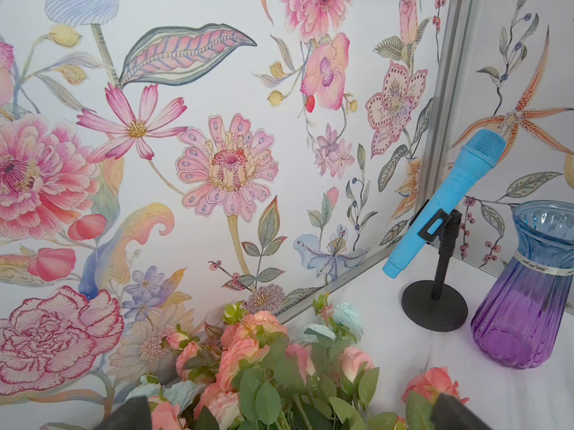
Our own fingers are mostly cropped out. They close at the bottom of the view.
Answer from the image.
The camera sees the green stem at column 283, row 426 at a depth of 0.33 m.
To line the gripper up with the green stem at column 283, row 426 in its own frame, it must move 0.23 m down.
